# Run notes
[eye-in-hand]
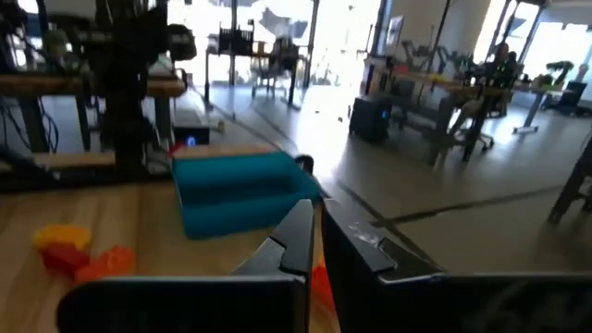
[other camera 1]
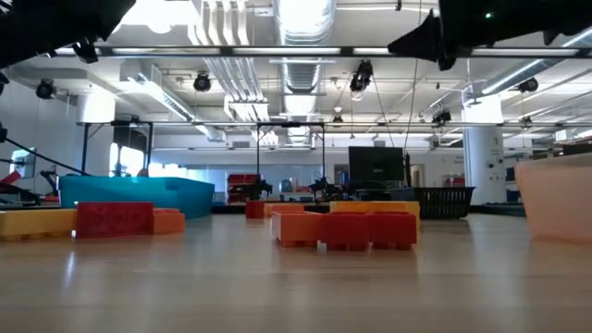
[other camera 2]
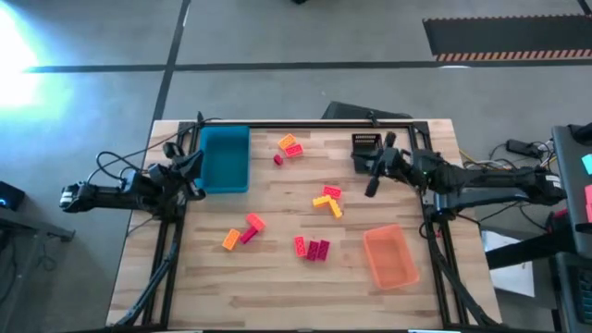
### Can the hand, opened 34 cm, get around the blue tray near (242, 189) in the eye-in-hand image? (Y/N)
Y.

